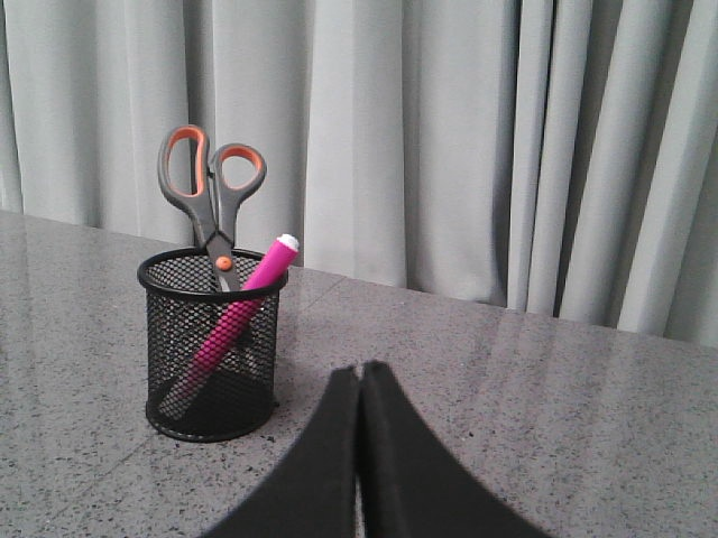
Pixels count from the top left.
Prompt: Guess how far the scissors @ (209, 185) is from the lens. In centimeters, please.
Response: 40.0 centimeters.

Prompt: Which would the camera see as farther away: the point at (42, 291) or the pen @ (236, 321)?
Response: The point at (42, 291).

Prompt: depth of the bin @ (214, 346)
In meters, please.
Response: 0.314 meters.

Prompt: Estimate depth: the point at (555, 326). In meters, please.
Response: 0.559 meters.

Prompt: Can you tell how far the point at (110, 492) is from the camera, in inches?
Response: 11.2 inches.

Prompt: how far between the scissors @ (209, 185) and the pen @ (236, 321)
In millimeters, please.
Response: 130 millimeters.

